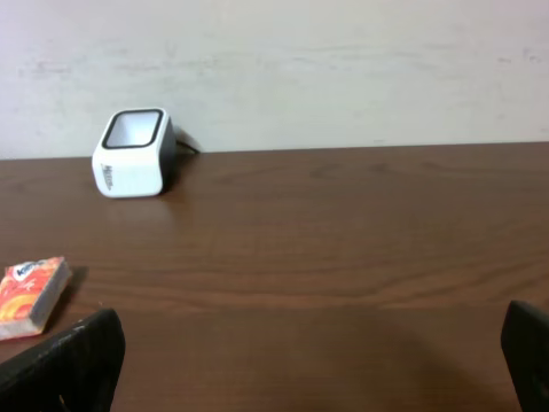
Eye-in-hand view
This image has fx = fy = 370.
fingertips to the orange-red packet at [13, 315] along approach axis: 15 centimetres
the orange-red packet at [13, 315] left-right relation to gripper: left
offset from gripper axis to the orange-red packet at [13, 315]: left: 23 centimetres, down: 13 centimetres
